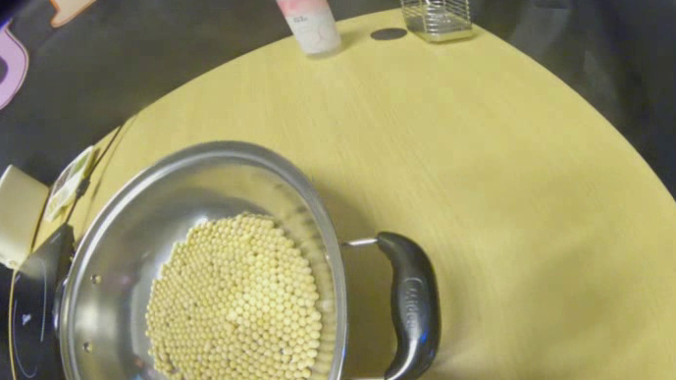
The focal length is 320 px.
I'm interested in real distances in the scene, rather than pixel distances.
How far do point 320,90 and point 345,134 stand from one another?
4.18 inches

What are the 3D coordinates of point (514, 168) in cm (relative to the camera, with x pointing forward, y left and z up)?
(23.4, -14.5, 2.7)

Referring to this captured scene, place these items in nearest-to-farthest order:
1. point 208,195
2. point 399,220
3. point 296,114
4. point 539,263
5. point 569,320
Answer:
point 569,320 → point 539,263 → point 399,220 → point 208,195 → point 296,114

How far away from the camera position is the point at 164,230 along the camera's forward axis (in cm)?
27.1

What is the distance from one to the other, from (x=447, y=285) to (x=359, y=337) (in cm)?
7.3

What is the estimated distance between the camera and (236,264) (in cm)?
24.5

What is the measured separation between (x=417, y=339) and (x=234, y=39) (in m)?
0.612

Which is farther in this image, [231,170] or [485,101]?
[485,101]

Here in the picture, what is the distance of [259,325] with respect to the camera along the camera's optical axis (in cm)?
21.0

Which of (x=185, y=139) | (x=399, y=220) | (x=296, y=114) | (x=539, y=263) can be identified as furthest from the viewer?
(x=185, y=139)

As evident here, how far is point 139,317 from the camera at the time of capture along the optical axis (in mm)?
243

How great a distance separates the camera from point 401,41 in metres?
0.415

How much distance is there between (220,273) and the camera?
245 millimetres

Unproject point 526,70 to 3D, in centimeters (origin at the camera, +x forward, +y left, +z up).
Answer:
(31.4, -21.8, 18.4)

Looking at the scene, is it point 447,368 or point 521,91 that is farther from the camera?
point 521,91

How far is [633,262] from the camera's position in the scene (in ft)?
0.508

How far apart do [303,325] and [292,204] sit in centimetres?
9.6

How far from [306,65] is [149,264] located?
1.177 ft

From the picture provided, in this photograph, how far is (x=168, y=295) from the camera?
0.820 ft

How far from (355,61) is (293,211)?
291mm

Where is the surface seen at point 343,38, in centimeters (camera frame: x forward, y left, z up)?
(46.9, -0.1, 28.9)

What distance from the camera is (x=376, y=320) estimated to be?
191 mm

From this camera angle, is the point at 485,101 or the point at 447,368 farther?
the point at 485,101
